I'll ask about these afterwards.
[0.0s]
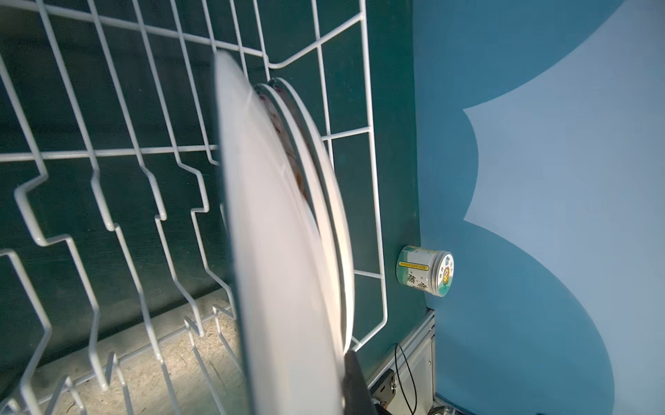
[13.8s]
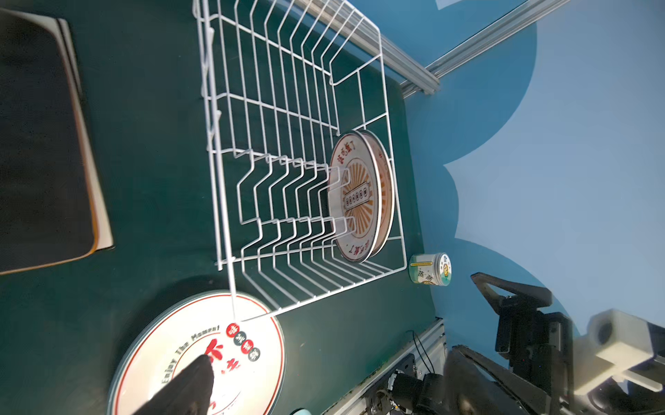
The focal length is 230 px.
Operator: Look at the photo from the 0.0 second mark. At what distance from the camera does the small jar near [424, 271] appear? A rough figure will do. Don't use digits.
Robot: Forty-five centimetres.
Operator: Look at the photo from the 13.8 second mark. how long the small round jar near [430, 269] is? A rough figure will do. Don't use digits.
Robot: Eleven centimetres.
